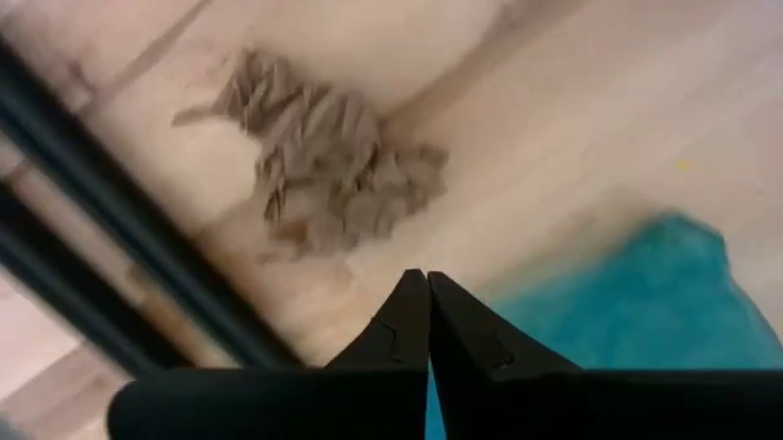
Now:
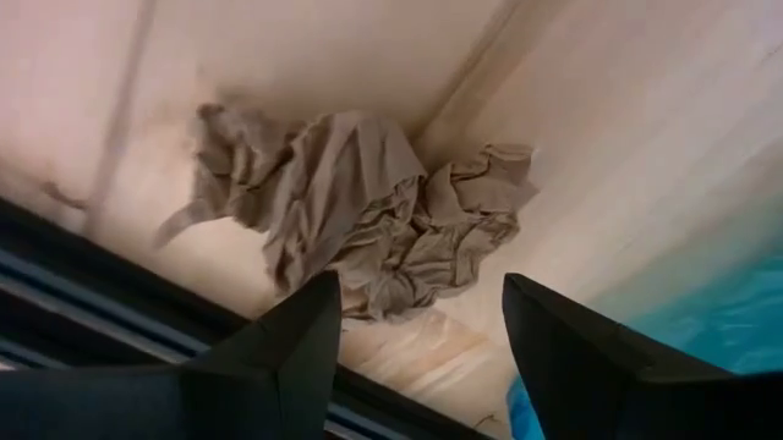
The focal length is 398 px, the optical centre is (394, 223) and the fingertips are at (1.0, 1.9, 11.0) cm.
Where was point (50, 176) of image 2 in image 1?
[82, 57]
